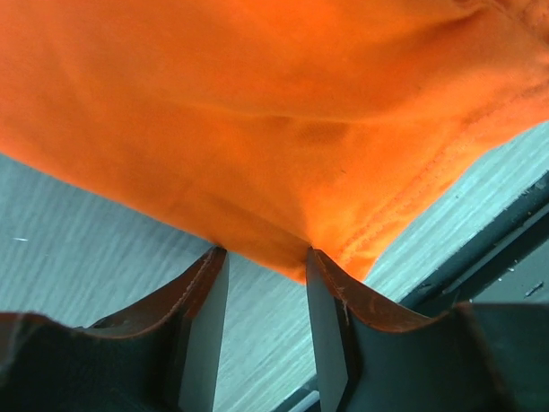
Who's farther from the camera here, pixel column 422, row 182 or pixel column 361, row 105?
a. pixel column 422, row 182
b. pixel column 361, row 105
a.
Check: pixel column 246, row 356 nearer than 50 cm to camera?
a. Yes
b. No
a.
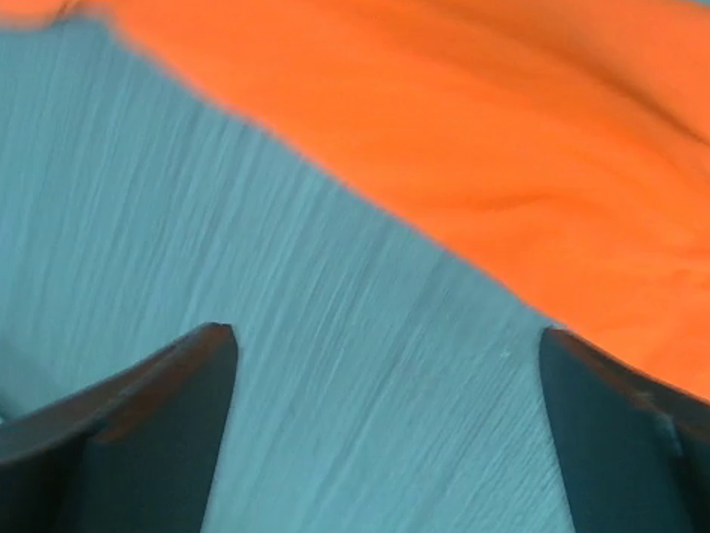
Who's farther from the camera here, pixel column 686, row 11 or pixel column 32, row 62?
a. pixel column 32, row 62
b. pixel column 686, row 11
a.
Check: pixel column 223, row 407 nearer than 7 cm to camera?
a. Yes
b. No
b.
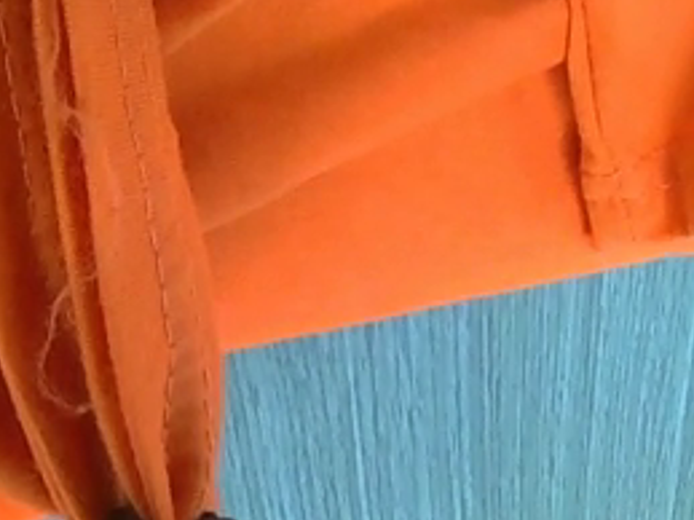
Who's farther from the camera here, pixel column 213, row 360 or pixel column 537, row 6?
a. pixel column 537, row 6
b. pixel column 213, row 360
a.
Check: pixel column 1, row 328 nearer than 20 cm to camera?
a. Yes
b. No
a.
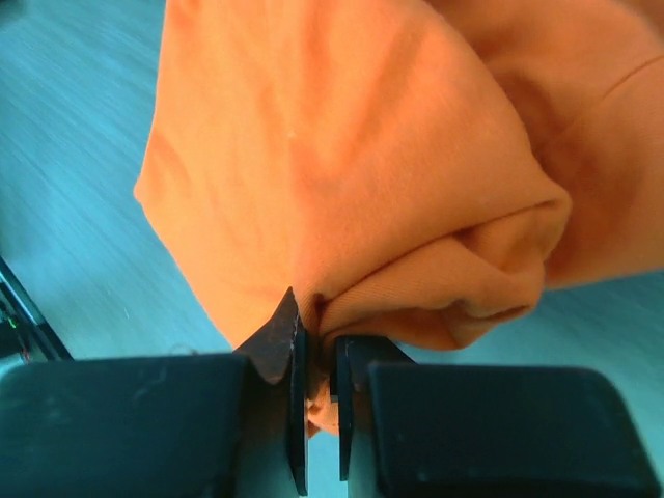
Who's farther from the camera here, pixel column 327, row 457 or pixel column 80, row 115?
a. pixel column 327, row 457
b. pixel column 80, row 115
b.
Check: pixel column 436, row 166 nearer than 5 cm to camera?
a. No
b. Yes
a.
